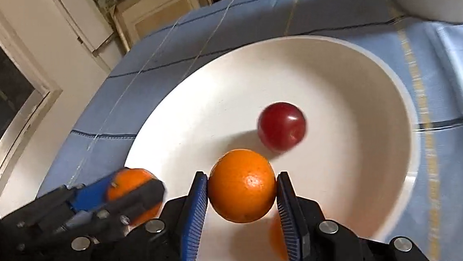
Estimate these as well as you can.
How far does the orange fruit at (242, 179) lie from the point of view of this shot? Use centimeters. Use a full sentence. Measured from the camera, the orange fruit at (242, 179) is 10.9 cm away.
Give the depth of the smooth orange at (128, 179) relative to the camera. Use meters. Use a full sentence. The distance between the lens and the smooth orange at (128, 179) is 0.164 m.
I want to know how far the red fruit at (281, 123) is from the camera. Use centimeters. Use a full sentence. The z-distance from the camera to the red fruit at (281, 123) is 18.2 cm.
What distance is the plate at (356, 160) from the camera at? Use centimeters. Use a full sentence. The plate at (356, 160) sits 17.1 cm from the camera.
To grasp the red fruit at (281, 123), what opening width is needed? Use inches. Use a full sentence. The width of the red fruit at (281, 123) is 1.5 in.
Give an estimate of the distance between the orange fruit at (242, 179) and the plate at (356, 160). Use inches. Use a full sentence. A string stretched from the orange fruit at (242, 179) to the plate at (356, 160) would measure 4.1 in.
